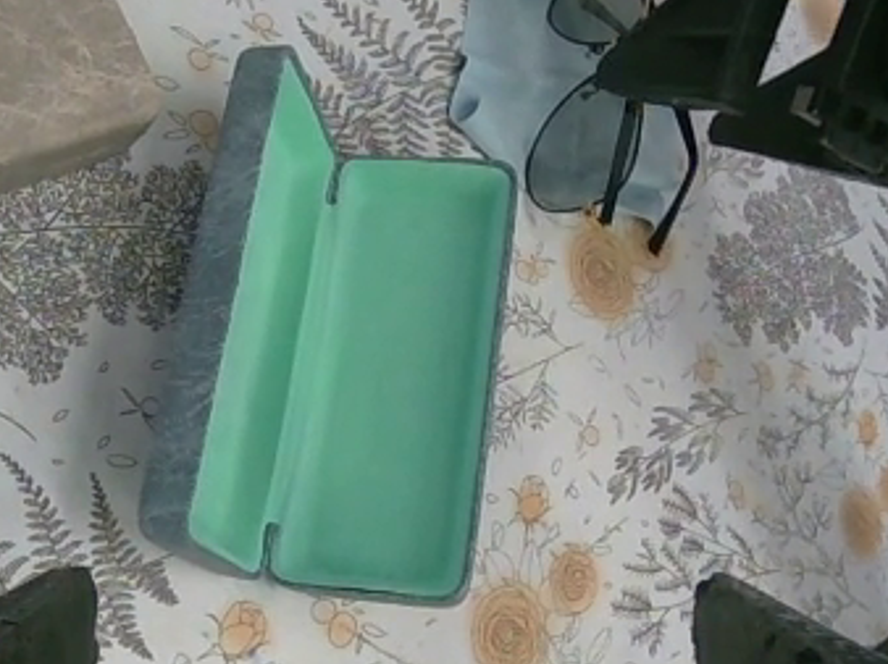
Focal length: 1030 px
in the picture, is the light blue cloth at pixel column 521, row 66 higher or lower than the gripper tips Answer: The light blue cloth at pixel column 521, row 66 is higher in the picture.
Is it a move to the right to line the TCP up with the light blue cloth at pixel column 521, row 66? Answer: Yes.
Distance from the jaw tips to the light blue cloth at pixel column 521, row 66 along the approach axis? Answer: Close to 0.35 m.
